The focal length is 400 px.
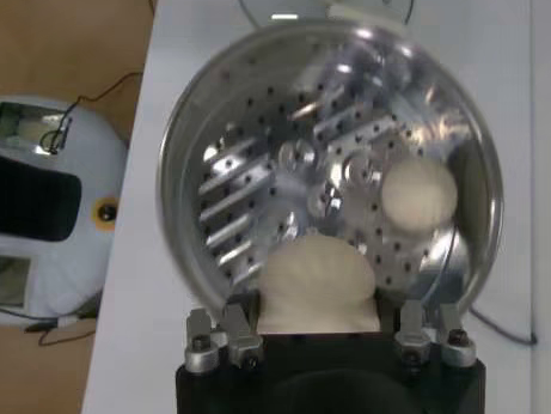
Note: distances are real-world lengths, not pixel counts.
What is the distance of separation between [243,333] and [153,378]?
39.8 centimetres

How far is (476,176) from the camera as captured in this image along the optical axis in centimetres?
35.7

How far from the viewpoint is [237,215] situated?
1.296ft

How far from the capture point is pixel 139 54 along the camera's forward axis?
1.37 m

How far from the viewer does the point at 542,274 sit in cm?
55.2

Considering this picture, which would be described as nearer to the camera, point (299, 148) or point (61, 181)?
point (299, 148)

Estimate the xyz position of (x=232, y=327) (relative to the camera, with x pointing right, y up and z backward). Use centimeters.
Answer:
(-1.8, -5.1, -16.7)

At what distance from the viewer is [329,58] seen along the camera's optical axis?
404 mm

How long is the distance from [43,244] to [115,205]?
0.637 feet

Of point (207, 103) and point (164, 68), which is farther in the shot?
point (164, 68)

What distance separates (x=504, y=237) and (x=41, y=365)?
126.4 cm

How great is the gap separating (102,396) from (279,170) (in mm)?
353

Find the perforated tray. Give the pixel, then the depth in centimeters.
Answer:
[271, 166], 40.7 centimeters

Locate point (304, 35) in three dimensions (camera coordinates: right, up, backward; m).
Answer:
(0.028, 0.162, -0.374)

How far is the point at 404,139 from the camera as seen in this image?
1.381 feet

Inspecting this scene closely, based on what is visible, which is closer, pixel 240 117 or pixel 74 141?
pixel 240 117

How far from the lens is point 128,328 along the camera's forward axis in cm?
50.8

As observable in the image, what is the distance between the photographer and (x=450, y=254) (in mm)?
375
